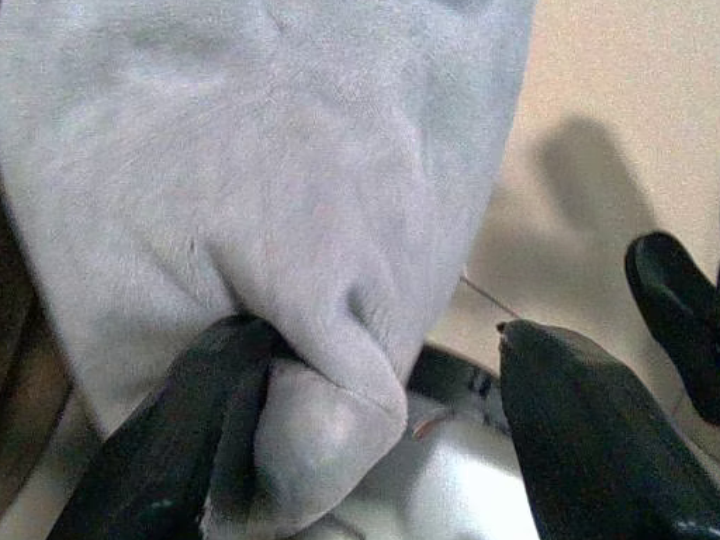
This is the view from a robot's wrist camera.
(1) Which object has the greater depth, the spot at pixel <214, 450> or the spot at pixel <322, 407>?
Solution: It would be the spot at pixel <322, 407>.
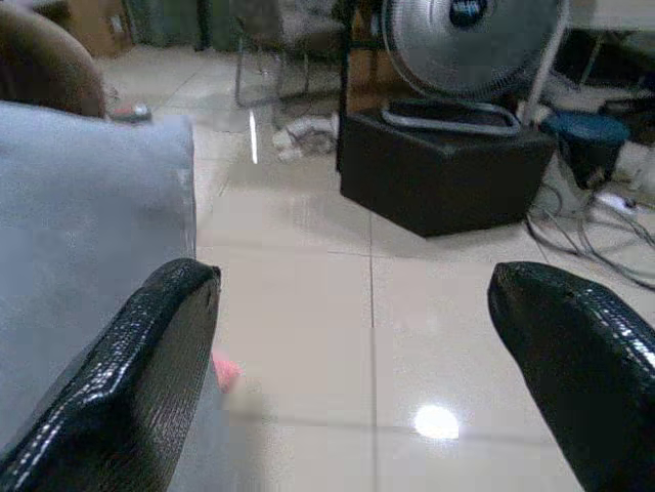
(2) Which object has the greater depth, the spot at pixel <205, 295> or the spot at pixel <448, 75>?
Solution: It would be the spot at pixel <448, 75>.
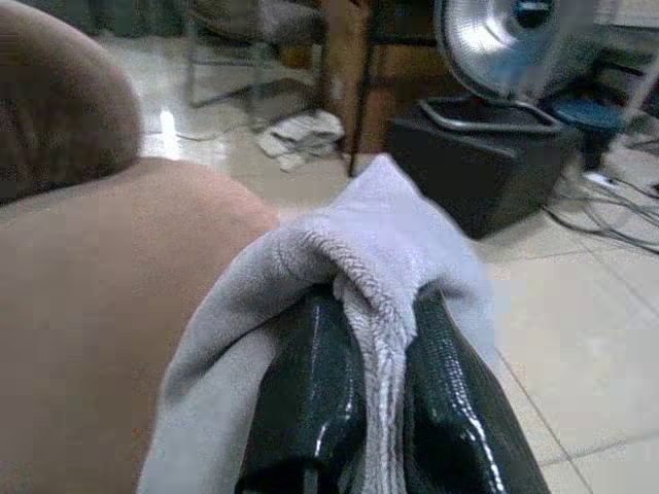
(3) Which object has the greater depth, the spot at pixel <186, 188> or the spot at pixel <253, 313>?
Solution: It would be the spot at pixel <186, 188>.
